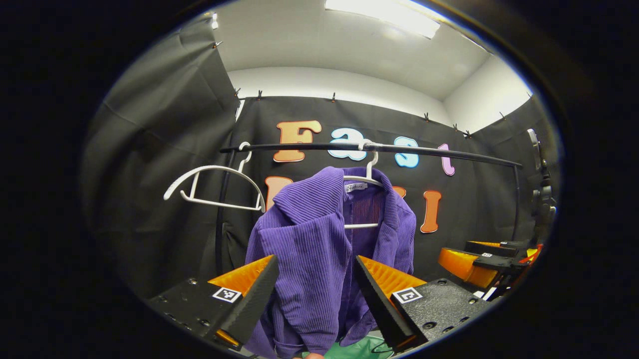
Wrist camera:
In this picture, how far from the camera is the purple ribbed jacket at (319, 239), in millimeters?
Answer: Maybe 187 millimeters.
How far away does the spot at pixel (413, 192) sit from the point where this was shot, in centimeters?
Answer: The depth is 80.5 centimeters.
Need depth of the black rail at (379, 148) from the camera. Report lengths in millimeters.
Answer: The camera is 297 millimeters from the black rail at (379, 148).
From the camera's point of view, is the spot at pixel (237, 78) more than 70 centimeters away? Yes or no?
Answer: Yes.
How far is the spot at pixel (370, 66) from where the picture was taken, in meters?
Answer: Approximately 1.683 meters.
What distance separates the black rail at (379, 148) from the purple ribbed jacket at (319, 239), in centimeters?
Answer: Approximately 22.6 centimeters.
